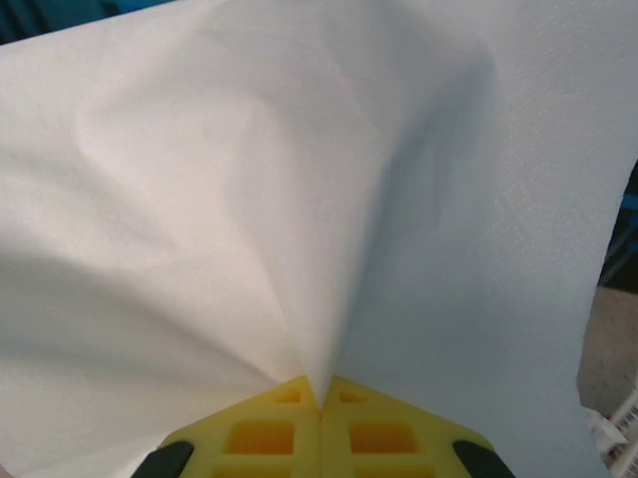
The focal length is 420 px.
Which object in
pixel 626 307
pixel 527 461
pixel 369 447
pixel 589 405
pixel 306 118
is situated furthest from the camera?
pixel 626 307

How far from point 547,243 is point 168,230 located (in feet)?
0.337

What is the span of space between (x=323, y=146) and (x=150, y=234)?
0.049 metres

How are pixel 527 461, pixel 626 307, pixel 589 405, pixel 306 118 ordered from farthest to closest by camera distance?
pixel 626 307, pixel 589 405, pixel 527 461, pixel 306 118

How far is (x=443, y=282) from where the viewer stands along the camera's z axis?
11.3cm

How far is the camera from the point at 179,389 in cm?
10.4

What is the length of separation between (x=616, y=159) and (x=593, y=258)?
28mm

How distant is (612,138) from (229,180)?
4.15 inches

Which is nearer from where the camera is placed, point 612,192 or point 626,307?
point 612,192

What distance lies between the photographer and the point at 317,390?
8.0cm

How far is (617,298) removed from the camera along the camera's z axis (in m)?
0.531

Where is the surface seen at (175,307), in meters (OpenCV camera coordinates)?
(-0.036, 0.017, 0.103)

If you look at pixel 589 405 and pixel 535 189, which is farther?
pixel 589 405

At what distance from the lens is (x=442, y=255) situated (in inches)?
4.45

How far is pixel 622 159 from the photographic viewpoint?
4.56 inches

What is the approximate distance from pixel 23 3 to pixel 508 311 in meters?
0.616

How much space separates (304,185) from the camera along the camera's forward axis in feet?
0.321

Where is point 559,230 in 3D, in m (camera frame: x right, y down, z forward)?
(0.067, -0.003, 0.116)

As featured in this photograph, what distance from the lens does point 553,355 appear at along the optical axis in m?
0.119

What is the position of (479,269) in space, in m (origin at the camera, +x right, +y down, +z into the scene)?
(0.045, 0.008, 0.115)

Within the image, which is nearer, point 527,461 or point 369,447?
point 369,447

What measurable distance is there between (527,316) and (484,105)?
0.061 meters

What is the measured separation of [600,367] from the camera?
1.565 feet
